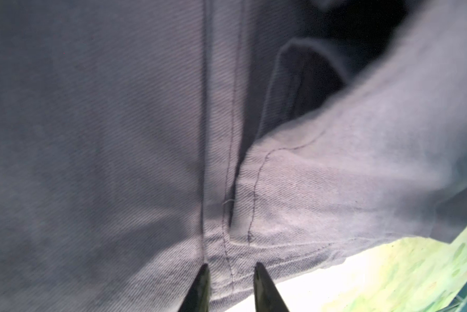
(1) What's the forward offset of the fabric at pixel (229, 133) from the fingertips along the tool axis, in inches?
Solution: About 1.0 in, forward only.
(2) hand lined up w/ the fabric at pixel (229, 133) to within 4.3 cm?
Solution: no
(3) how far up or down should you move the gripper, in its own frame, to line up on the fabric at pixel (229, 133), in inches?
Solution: Move 2.4 in up.
